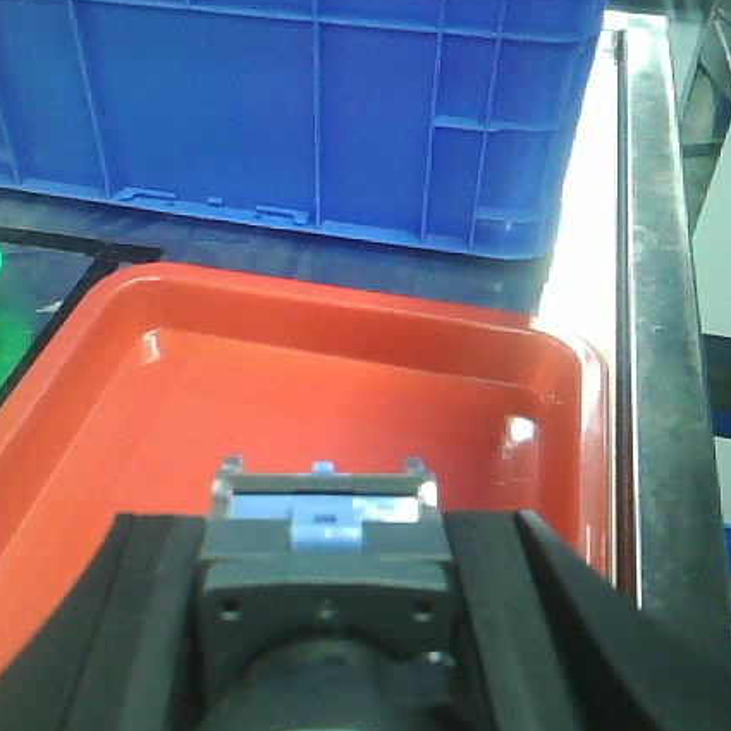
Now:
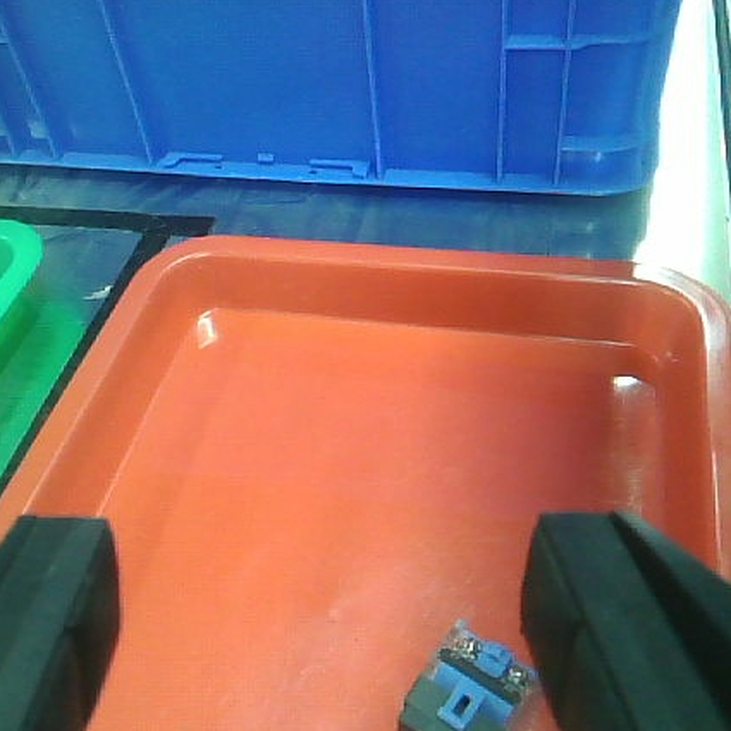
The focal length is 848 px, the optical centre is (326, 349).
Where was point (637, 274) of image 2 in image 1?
[532, 325]
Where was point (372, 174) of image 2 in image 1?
[311, 223]
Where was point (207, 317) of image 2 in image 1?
[151, 335]
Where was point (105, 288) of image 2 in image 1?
[56, 303]
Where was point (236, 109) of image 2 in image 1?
[193, 154]
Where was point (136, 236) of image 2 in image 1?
[89, 259]
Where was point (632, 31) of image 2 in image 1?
[539, 122]
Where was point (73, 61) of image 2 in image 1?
[45, 96]
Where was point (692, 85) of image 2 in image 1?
[593, 174]
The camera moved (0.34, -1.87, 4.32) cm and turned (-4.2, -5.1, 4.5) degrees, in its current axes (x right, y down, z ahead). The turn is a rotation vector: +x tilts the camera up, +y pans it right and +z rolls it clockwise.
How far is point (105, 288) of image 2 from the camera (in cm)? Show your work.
In image 1: (56, 303)
Lens distortion: small
Corrected for the turn = (56, 303) rotated by (4.2, 5.1, -4.5) degrees = (131, 260)
Disparity in y = 260 - 288 = -28 px
Pixels from centre = 260 - 349 = -89 px
Depth = (focal length * move down - pixels from centre * move ahead) / disparity = (848 * (-1.87) - (-89) * 4.32) / (-28) = (-1585.76 - (-384.48)) / (-28) = -1201.28 / (-28) = 42.9 cm
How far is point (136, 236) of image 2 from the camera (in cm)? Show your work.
In image 1: (89, 259)
Lens distortion: small
Corrected for the turn = (89, 259) rotated by (4.2, 5.1, -4.5) degrees = (158, 214)
Disparity in x = 158 - 136 = 22 px
Pixels from centre = 158 - 326 = -168 px
Depth = (focal length * move right - pixels from centre * move ahead) / disparity = (848 * 0.34 - (-168) * 4.32) / 22 = (288.32 - (-725.76)) / 22 = 1014.08 / 22 = 46.1 cm
